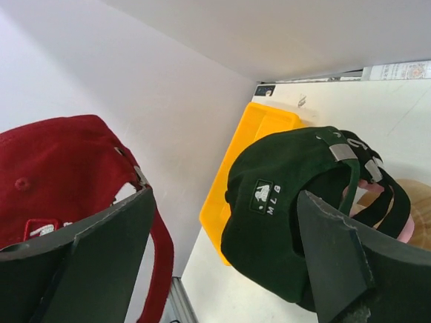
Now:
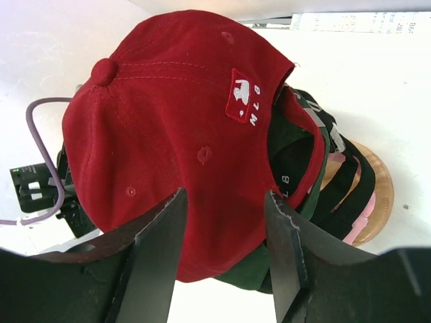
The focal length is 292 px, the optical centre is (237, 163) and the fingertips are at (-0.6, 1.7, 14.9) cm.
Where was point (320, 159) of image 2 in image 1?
[346, 186]
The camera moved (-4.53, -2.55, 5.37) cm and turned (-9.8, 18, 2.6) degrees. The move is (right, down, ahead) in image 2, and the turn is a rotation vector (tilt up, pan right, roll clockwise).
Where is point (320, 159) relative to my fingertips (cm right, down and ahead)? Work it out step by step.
Match in image 1: (346, 186)
Lens distortion: small
Corrected for the turn = (346, 186) rotated by (9.8, -18, -2.6) degrees = (249, 133)
Shift in x = 249 - 320 = -71 px
Pixels from centre = 249 - 237 = 12 px
Depth = (focal length · move right - pixels from centre · move ahead) / shift = (292 · (-4.53) - 12 · 5.37) / (-71) = (-1322.76 - 64.44) / (-71) = -1387.2 / (-71) = 19.5 cm
Right of the camera = (x - centre x) · depth / focal length = (320 - 237) · 19.5 / 292 = 5.5 cm
Down from the camera = (y - centre y) · depth / focal length = (159 - 163) · 19.5 / 292 = -0.3 cm
From the fingertips = (right, down, depth) - fingertips = (5.5, -0.3, 19.5) - (-0.6, 1.7, 14.9) = (6.1, -2.0, 4.6) cm
Between the fingers? no
